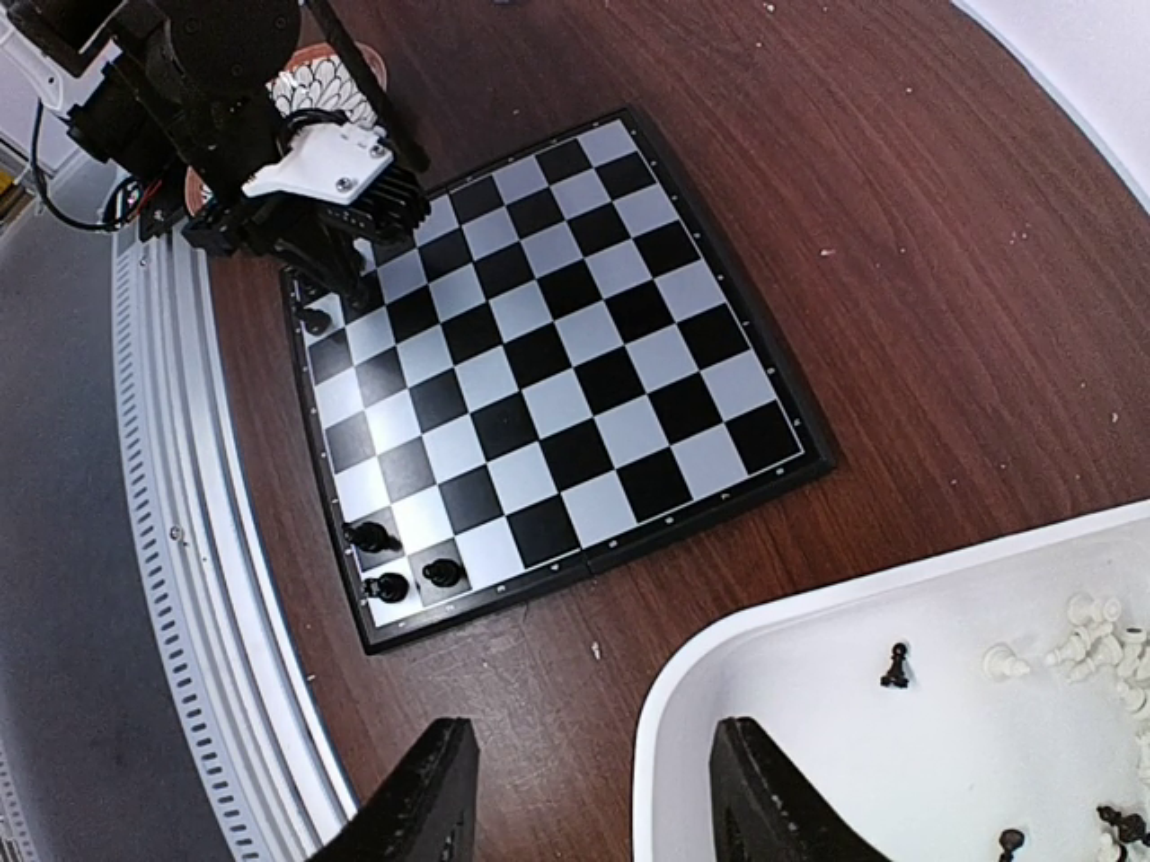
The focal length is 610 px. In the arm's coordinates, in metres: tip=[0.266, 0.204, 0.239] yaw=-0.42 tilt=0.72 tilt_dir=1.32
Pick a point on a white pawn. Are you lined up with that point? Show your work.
White pawn: at (999, 663)
Spot straight below the gripper: (658, 652)
Offset right in the image ≈ 0.194 m
Offset up in the image ≈ -0.027 m
Image right, in the arm's axes = (cos(yaw), sin(yaw)) = (cos(-0.42), sin(-0.42)) = (0.913, -0.408)
Image up, in the arm's axes = (-sin(yaw), cos(yaw)) = (0.408, 0.913)
Move = offset right * image right + offset up * image up = 0.194 * (0.913, -0.408) + (-0.027) * (0.408, 0.913) = (0.166, -0.104) m
New position = tip + move = (0.266, 0.204) + (0.166, -0.104) = (0.432, 0.100) m
Distance to move = sqrt(0.166^2 + (-0.104)^2) = 0.196 m
Lined up (within 0.02 m)? 0.196 >= 0.02, so no
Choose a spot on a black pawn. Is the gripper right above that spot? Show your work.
Black pawn: at (444, 573)
Spot straight below the gripper: (658, 652)
Offset right in the image ≈ -0.112 m
Offset up in the image ≈ 0.043 m
Image right, in the arm's axes = (cos(yaw), sin(yaw)) = (cos(-0.42), sin(-0.42)) = (0.913, -0.408)
Image up, in the arm's axes = (-sin(yaw), cos(yaw)) = (0.408, 0.913)
Move = offset right * image right + offset up * image up = -0.112 * (0.913, -0.408) + 0.043 * (0.408, 0.913) = (-0.085, 0.085) m
New position = tip + move = (0.266, 0.204) + (-0.085, 0.085) = (0.181, 0.289) m
Distance to move = sqrt((-0.085)^2 + 0.085^2) = 0.120 m
Lined up (within 0.02 m)? 0.120 >= 0.02, so no
